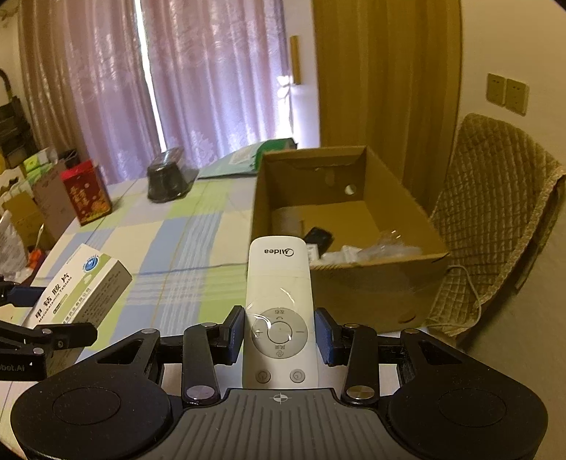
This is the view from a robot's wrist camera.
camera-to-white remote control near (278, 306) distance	14.0 cm
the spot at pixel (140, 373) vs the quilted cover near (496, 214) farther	the quilted cover near (496, 214)
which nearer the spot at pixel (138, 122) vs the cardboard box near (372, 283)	the cardboard box near (372, 283)
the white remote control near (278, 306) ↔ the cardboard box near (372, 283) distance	15.2 cm
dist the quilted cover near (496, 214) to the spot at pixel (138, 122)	179.2 cm
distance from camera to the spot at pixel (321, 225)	51.9 cm
